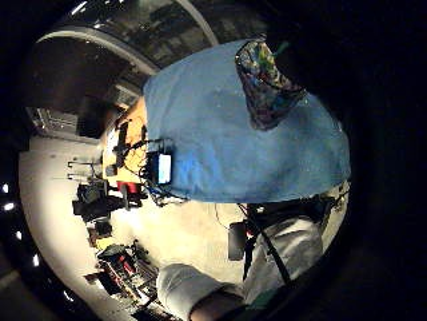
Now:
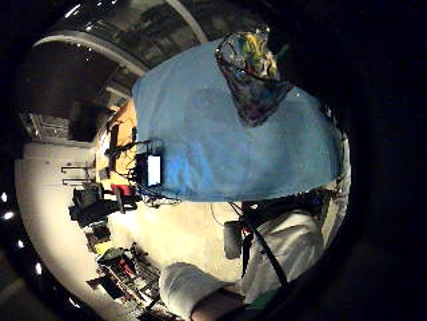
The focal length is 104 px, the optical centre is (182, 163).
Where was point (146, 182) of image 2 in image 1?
[156, 180]
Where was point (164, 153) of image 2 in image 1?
[175, 152]
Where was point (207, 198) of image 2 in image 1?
[216, 199]
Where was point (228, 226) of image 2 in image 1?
[233, 228]
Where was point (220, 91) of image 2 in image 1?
[232, 94]
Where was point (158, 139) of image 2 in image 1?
[169, 139]
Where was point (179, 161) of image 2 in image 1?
[189, 161]
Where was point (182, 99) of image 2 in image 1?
[194, 100]
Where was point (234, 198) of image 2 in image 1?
[242, 200]
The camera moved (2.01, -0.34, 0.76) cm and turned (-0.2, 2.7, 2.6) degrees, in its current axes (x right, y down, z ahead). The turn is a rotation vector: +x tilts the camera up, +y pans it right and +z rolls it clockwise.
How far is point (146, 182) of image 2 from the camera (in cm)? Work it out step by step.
In image 1: (156, 180)
Lens distortion: small
Corrected for the turn = (156, 180) rotated by (0.2, -2.7, -2.6) degrees = (152, 181)
Disparity in x = 152 - 146 = 6 px, too small to triangulate
Depth ≈ 39.0 cm
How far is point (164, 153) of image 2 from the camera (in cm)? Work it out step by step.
In image 1: (175, 152)
Lens distortion: small
Corrected for the turn = (175, 152) rotated by (0.2, -2.7, -2.6) degrees = (170, 152)
Disparity in x = 170 - 164 = 6 px, too small to triangulate
Depth ≈ 44.6 cm
